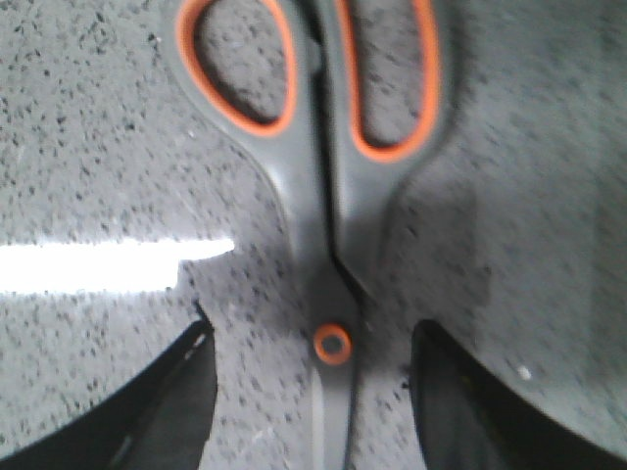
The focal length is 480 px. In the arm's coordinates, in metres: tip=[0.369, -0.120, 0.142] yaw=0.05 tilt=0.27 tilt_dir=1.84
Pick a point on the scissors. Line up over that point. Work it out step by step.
Scissors: at (334, 193)
Spot straight below the gripper: (324, 324)
Gap right in the picture ~ 0.004 m
Gap up in the picture ~ 0.039 m
Picture right, in the arm's axes = (cos(yaw), sin(yaw)) = (cos(0.05), sin(0.05)) = (0.999, 0.050)
Picture up, in the arm's axes = (-sin(yaw), cos(yaw)) = (-0.050, 0.999)
Move = gap right * picture right + gap up * picture up = 0.004 * (0.999, 0.050) + 0.039 * (-0.050, 0.999) = (0.002, 0.039) m
Goal = tip + move = (0.369, -0.120) + (0.002, 0.039) = (0.371, -0.081) m
Distance to move = sqrt(0.002**2 + 0.039**2) = 0.039 m
Lined up before moving (within 0.02 m)? 0.039 >= 0.02, so no
